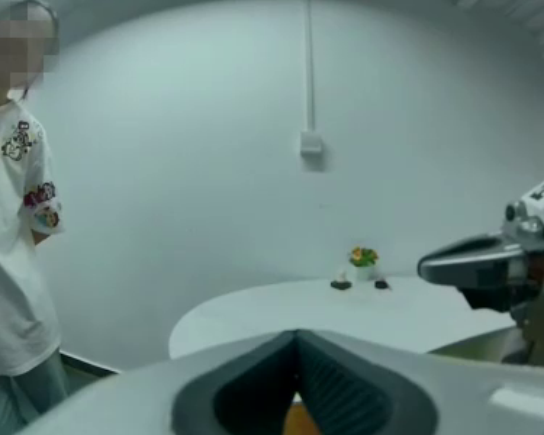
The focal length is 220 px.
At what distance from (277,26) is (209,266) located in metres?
1.214

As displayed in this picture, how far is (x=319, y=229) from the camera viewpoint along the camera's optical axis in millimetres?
919

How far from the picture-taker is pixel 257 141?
0.921m

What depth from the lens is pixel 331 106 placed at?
0.901 meters

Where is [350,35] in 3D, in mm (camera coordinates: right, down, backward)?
(382, -927, -882)

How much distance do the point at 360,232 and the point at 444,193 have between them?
1.595 feet

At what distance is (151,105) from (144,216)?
0.544 meters

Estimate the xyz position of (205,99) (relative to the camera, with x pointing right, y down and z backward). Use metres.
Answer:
(-0.311, -0.546, -0.926)

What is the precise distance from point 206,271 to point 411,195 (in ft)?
3.271

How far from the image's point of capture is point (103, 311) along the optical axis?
3.203 ft

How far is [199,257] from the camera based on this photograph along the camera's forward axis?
3.096ft

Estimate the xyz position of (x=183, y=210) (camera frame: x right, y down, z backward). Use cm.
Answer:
(-39.4, -3.0, -94.2)

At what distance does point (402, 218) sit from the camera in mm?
901

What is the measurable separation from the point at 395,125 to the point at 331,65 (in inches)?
16.19

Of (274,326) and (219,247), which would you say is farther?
(219,247)

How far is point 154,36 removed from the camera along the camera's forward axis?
36.63 inches

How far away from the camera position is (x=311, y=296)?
0.799 metres

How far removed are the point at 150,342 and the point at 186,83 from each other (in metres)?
1.314

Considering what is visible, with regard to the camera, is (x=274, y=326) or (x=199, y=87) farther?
(x=199, y=87)

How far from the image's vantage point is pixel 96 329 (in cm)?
98.4
